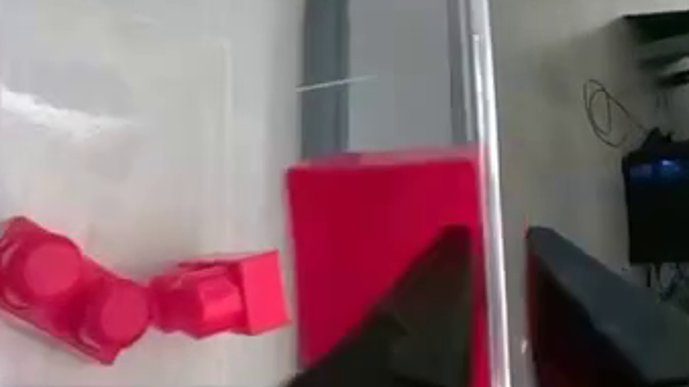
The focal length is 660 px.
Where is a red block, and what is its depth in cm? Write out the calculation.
Pixel: (47, 284)
Endpoints: (45, 332), (85, 257)
Size in the image = √((85 - 45)² + (332 - 257)²) = 85 px
Actual size ≈ 3.4 cm
Depth = focal length · actual size / size in the image = 660 · 3.4 / 85 = 26.4 cm
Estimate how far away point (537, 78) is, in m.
2.167
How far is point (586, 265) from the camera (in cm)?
8.7
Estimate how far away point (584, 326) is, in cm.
7.4
